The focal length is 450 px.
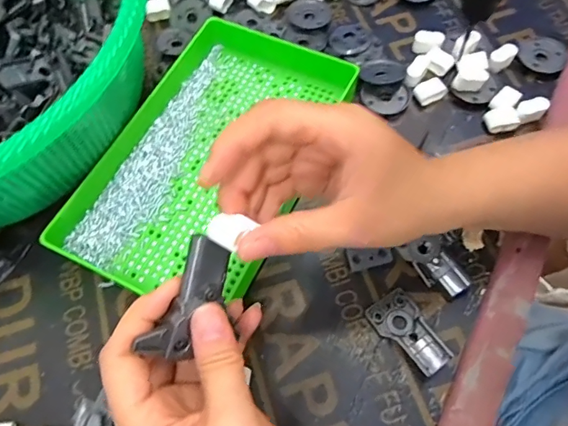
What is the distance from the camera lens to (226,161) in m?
0.202

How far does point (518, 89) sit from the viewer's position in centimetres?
39.9

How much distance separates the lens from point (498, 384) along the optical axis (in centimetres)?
29.5

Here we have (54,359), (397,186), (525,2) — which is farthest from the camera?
(525,2)

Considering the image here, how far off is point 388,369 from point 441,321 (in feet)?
0.172

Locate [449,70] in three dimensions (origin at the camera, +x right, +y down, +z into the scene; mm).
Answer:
(152, -130, 410)

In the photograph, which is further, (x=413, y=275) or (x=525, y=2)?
(x=525, y=2)

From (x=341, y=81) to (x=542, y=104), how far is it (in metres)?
0.171

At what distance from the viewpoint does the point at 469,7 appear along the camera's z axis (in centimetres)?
29.2

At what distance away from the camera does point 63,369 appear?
31.7 cm

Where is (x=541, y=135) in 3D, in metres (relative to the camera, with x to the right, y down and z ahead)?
(0.177, -0.054, 0.308)

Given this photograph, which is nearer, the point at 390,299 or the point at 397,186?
the point at 397,186

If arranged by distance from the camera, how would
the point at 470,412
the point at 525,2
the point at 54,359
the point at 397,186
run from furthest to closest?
the point at 525,2, the point at 54,359, the point at 470,412, the point at 397,186

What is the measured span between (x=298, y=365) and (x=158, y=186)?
0.177m

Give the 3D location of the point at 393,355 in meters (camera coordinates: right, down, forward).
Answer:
(0.077, 0.100, 0.313)

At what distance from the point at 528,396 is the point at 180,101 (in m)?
0.418

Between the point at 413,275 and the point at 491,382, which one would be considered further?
the point at 413,275

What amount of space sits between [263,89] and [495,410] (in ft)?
1.011

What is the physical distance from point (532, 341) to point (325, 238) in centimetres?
35.9

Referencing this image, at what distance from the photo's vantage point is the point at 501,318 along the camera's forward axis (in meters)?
0.311

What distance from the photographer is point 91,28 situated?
1.415 feet

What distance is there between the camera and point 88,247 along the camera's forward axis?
0.338 m

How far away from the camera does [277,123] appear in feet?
0.655
